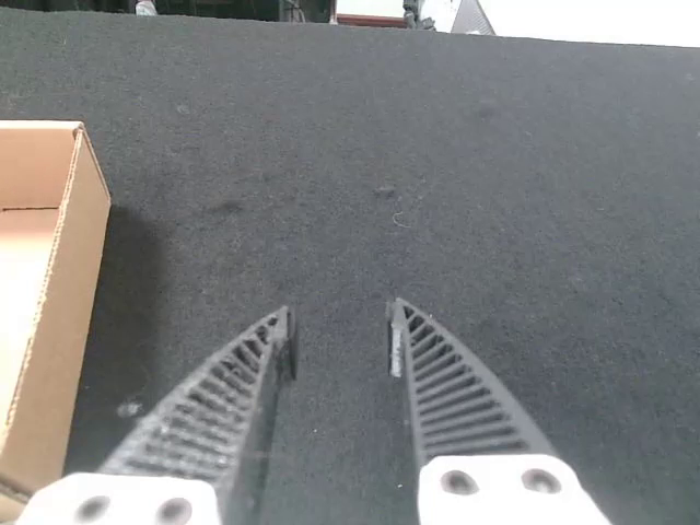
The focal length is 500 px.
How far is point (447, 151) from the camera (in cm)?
30.0
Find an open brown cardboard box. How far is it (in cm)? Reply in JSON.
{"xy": [55, 350], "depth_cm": 17.2}
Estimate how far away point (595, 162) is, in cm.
30.4
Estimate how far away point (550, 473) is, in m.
0.074
